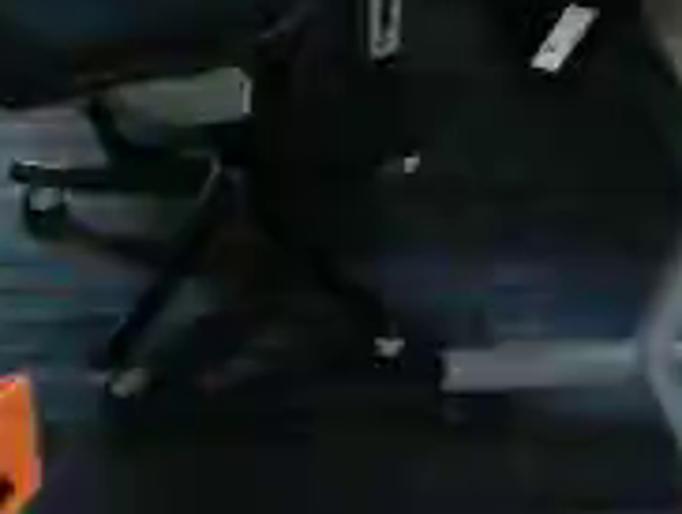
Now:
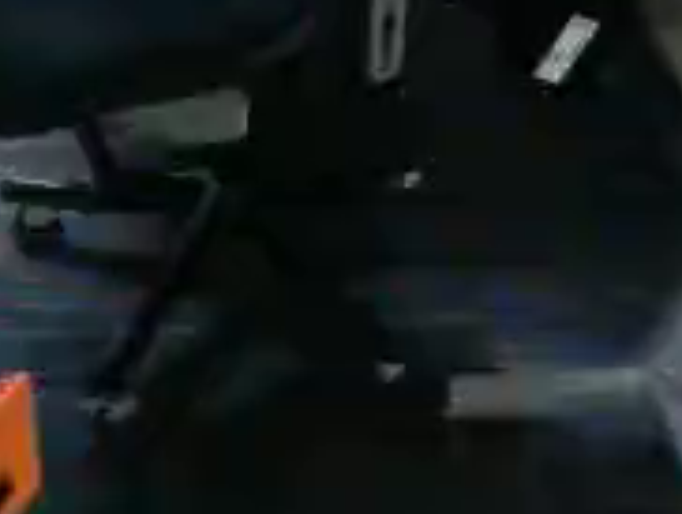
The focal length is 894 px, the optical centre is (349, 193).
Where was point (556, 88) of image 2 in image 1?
[553, 76]
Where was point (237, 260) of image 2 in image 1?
[240, 242]
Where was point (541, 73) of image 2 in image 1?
[538, 62]
